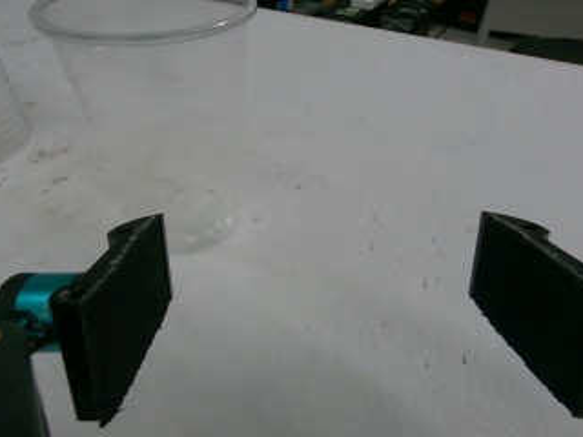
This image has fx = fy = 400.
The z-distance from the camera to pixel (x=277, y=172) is 218 mm.
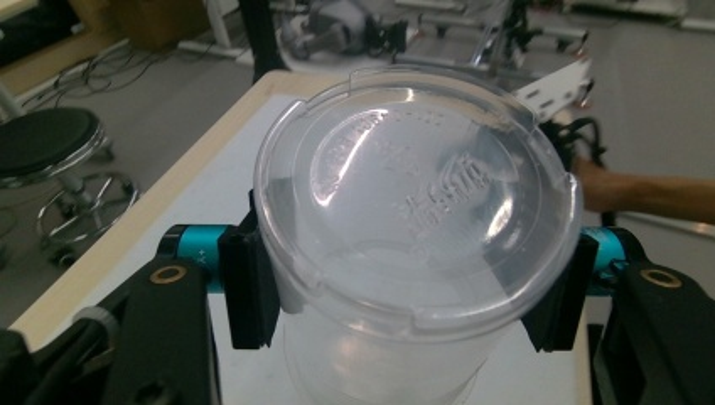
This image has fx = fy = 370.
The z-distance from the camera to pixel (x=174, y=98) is 1865 mm.
